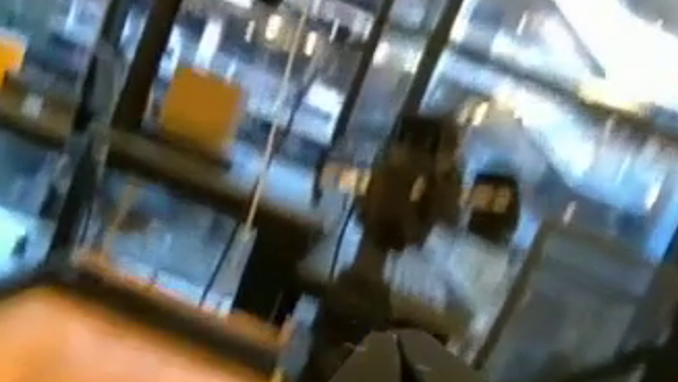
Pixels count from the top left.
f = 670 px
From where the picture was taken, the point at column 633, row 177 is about 3.57 meters away.
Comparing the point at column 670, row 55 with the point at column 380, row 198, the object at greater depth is the point at column 670, row 55.
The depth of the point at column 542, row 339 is 2.01 meters.
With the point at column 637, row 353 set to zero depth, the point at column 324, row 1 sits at 2.63 meters.
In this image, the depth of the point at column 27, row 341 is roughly 0.66 meters.
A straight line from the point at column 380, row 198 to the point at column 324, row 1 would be 2.94 meters long.
